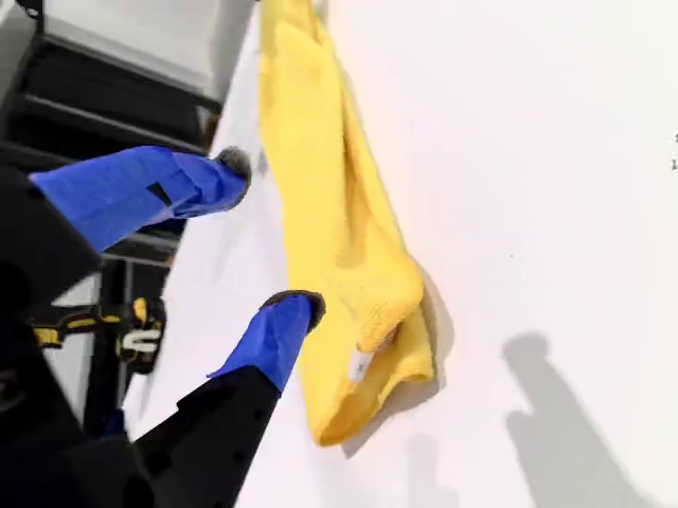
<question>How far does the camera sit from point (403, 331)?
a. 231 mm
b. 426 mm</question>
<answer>a. 231 mm</answer>
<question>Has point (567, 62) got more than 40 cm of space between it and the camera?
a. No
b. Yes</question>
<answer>a. No</answer>
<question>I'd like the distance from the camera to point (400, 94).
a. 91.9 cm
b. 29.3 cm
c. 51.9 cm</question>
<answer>b. 29.3 cm</answer>
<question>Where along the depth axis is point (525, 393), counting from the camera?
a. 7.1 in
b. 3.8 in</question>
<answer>a. 7.1 in</answer>
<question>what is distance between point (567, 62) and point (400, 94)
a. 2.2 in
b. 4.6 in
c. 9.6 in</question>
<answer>b. 4.6 in</answer>
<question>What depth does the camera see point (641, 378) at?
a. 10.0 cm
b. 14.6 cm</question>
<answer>b. 14.6 cm</answer>
